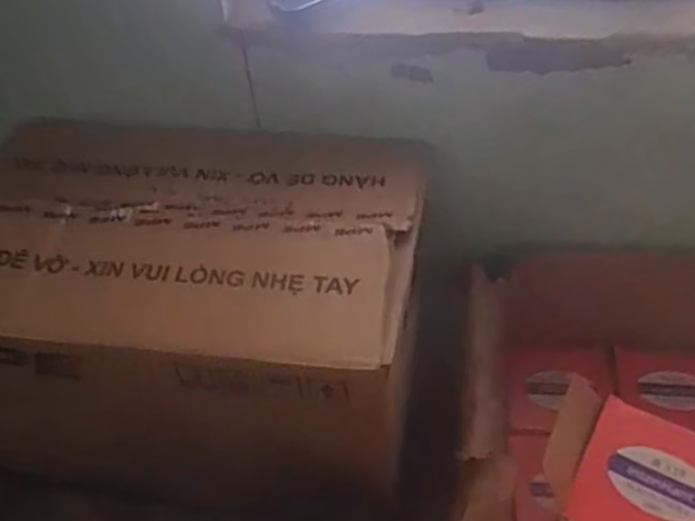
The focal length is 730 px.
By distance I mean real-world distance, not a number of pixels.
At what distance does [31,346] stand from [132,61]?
0.392 m

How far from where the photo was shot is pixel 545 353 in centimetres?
90.6

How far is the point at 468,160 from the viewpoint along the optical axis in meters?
0.785

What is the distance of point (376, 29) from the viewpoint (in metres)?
0.718

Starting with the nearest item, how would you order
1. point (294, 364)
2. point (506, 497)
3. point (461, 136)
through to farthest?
point (294, 364), point (506, 497), point (461, 136)

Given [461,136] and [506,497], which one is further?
[461,136]

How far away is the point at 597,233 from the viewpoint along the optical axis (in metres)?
0.819

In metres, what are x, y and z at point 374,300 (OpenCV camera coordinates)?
(0.021, 0.033, 0.612)

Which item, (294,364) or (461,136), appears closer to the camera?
(294,364)

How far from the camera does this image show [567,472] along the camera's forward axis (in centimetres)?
61.6

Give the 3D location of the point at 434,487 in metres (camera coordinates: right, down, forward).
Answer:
(0.107, 0.283, 0.933)

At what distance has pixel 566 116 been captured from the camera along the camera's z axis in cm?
73.0

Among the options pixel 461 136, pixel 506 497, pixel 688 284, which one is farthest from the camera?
pixel 688 284

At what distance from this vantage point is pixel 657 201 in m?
0.788

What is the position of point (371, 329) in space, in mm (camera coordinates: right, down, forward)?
(19, 55, 597)

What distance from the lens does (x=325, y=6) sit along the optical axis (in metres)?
0.711

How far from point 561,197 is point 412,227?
20.7 cm

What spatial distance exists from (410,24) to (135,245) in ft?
1.119

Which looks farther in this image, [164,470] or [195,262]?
[164,470]

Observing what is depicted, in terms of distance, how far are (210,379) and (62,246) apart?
0.204 metres

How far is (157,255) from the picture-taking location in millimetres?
660

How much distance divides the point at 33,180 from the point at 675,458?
0.658m

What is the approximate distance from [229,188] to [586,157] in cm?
36.5
